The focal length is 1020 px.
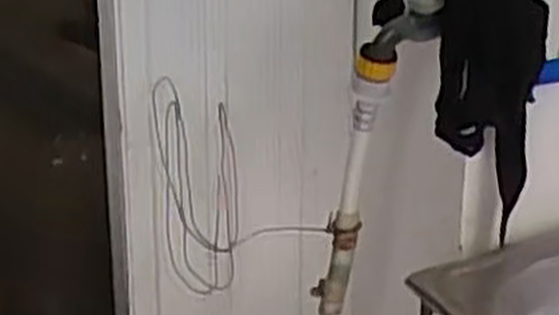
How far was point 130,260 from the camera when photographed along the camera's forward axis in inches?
39.13

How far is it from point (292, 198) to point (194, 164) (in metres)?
0.12

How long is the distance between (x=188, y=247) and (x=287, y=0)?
326 millimetres

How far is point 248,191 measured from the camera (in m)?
1.05

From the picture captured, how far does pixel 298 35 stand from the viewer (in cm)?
117.4

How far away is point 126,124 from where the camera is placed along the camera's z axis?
95.4 centimetres

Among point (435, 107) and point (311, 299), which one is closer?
point (435, 107)

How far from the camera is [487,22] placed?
799 mm

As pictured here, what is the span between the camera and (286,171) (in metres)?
1.04

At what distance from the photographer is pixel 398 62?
80.7 centimetres

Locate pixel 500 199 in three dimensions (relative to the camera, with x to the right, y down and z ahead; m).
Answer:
(0.196, 0.037, 0.897)

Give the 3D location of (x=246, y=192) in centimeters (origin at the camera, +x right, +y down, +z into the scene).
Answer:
(-3.4, 3.6, 105.4)

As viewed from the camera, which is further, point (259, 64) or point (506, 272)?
point (259, 64)

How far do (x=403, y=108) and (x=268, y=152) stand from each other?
0.743 feet

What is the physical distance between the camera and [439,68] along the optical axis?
2.661 ft

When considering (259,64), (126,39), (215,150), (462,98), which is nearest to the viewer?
(462,98)

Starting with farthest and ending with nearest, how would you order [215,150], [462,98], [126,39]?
[215,150] → [126,39] → [462,98]

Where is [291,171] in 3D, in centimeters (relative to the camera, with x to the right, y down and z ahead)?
(1.2, 1.4, 104.6)

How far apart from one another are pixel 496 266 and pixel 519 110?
0.13 metres

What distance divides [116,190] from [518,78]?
0.41 metres

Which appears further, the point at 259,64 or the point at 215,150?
the point at 259,64

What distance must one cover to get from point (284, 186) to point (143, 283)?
0.18m

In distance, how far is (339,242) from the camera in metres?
0.88
